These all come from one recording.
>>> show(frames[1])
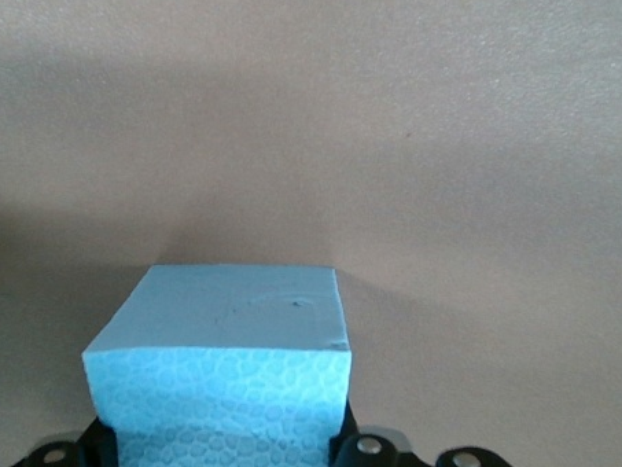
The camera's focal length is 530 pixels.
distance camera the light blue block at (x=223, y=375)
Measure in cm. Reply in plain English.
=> Looking through the camera, the light blue block at (x=223, y=375) is about 11.6 centimetres away.
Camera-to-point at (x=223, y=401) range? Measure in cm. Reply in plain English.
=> In this image, the depth of the point at (x=223, y=401) is roughly 11.9 centimetres.
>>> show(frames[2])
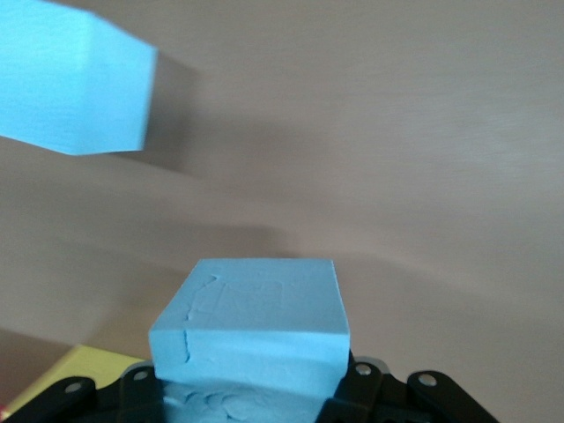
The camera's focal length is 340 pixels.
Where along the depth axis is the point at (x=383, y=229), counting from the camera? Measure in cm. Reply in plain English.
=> Looking through the camera, the point at (x=383, y=229) is about 20.4 centimetres away.
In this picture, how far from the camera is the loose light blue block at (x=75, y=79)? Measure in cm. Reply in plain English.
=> Seen from the camera, the loose light blue block at (x=75, y=79) lies at a depth of 13.9 centimetres.
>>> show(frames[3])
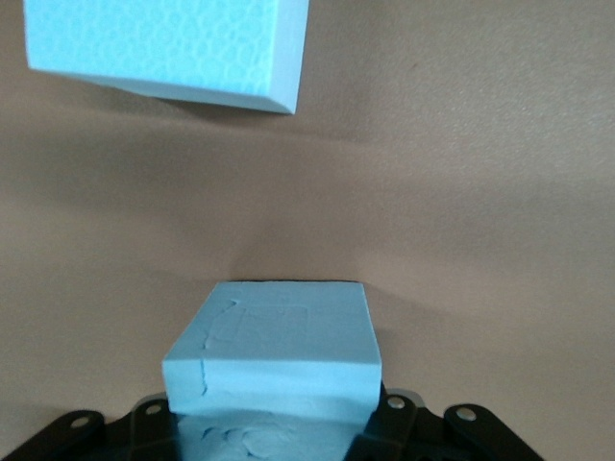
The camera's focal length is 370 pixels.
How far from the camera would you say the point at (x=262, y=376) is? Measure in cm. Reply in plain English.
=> Relative to the camera, the point at (x=262, y=376) sits at a depth of 9.9 centimetres.
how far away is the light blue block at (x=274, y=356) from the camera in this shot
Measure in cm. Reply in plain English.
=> The camera's distance to the light blue block at (x=274, y=356) comes out to 10.0 centimetres.
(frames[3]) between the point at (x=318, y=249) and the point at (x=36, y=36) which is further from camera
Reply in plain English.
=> When the point at (x=318, y=249) and the point at (x=36, y=36) are compared by camera distance, the farther is the point at (x=318, y=249).
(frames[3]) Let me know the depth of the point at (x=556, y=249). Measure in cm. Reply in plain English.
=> Along the camera's viewing axis, the point at (x=556, y=249) is 15.0 centimetres out.
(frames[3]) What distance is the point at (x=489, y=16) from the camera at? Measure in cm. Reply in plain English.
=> The photo places the point at (x=489, y=16) at a depth of 13.1 centimetres.
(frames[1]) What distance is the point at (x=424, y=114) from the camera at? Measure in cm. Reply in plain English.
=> The point at (x=424, y=114) has a depth from the camera of 16.1 centimetres.
